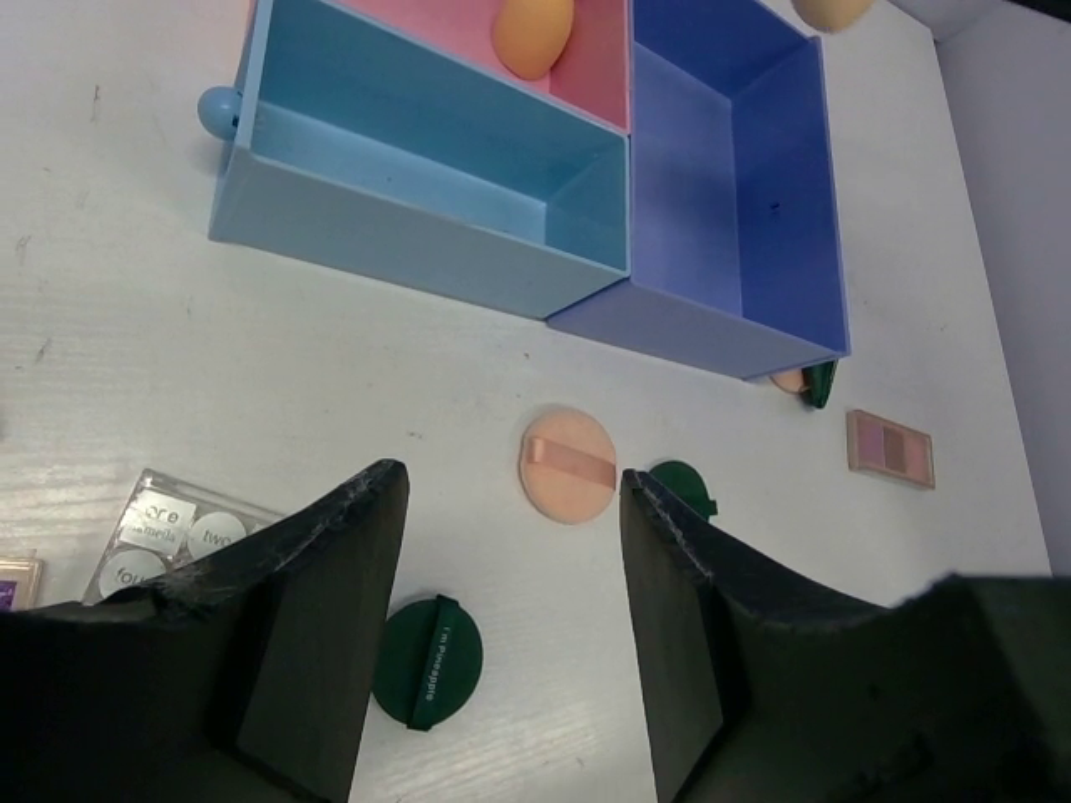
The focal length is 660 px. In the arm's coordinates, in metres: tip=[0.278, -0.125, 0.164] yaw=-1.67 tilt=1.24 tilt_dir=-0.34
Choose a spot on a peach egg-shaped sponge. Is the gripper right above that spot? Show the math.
Peach egg-shaped sponge: at (529, 34)
Spot straight below the gripper: (315, 532)
Offset right in the image ≈ 0.076 m
Offset up in the image ≈ 0.267 m
Image right, in the arm's axes = (cos(yaw), sin(yaw)) = (cos(-1.67), sin(-1.67)) = (-0.099, -0.995)
Image up, in the arm's axes = (-sin(yaw), cos(yaw)) = (0.995, -0.099)
Move = offset right · image right + offset up · image up = 0.076 · (-0.099, -0.995) + 0.267 · (0.995, -0.099) = (0.258, -0.102) m
New position = tip + move = (0.278, -0.125) + (0.258, -0.102) = (0.536, -0.227) m
Length of the move = √(0.258² + (-0.102)²) = 0.277 m
Lined up (within 0.02 m)? 0.277 ≥ 0.02, so no
